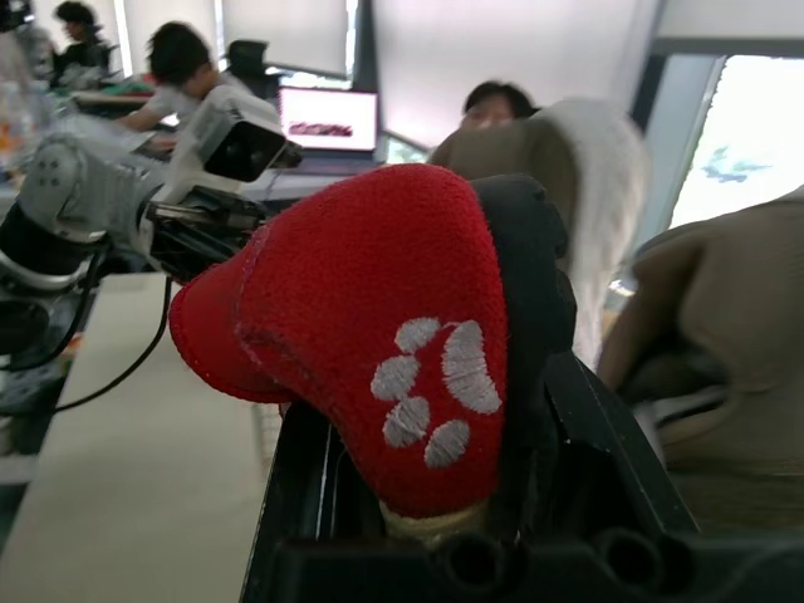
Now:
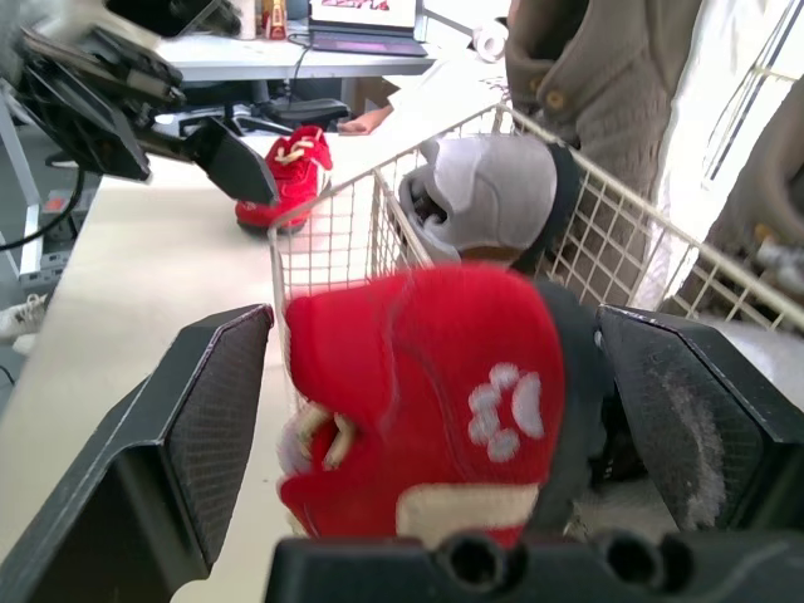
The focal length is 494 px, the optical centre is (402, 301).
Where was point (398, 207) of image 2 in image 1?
hidden
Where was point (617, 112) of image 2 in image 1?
hidden
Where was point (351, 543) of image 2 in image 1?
on the gripper
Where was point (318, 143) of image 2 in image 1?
hidden
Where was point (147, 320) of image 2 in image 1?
[138, 467]
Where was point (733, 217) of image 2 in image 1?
hidden
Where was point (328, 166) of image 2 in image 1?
hidden
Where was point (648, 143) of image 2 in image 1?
hidden
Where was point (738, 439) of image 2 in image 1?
on the gripper
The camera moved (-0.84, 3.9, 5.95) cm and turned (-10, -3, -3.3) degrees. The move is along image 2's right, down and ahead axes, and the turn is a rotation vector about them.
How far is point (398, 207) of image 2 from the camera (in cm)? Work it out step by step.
In image 1: hidden, so can't triangulate
Depth by eye ≈ 25.7 cm
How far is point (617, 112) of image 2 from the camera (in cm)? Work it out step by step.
In image 1: hidden, so can't triangulate
Depth by eye ≈ 21.9 cm
